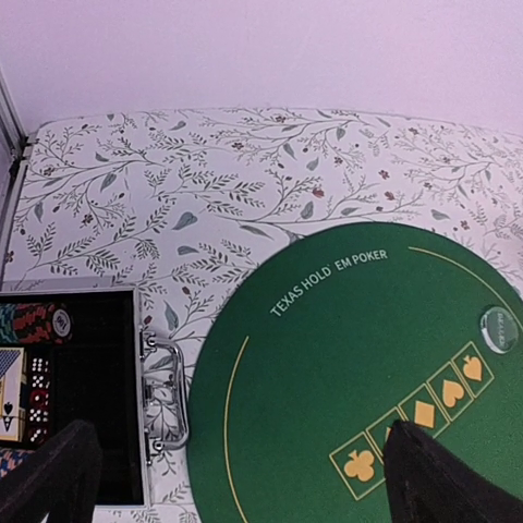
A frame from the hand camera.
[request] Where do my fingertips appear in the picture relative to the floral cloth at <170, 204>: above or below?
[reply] below
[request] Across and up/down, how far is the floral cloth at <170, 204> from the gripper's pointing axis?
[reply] left 8.5 cm / down 4.3 cm
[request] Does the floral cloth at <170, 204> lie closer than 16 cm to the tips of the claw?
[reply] no
